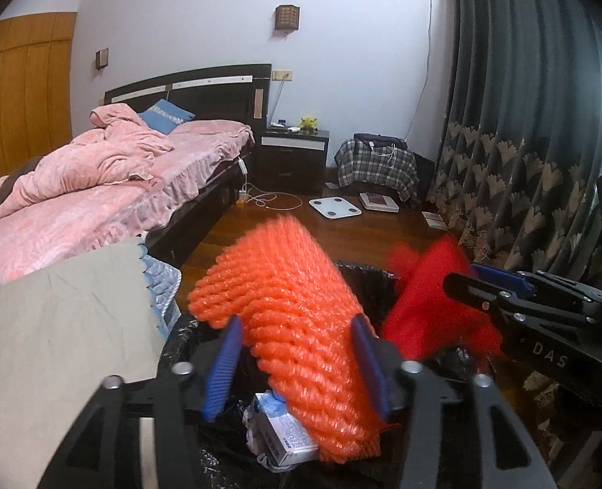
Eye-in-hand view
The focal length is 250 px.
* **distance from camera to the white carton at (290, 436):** 21cm
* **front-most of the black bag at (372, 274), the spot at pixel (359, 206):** the black bag at (372, 274)
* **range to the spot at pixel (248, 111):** 187cm
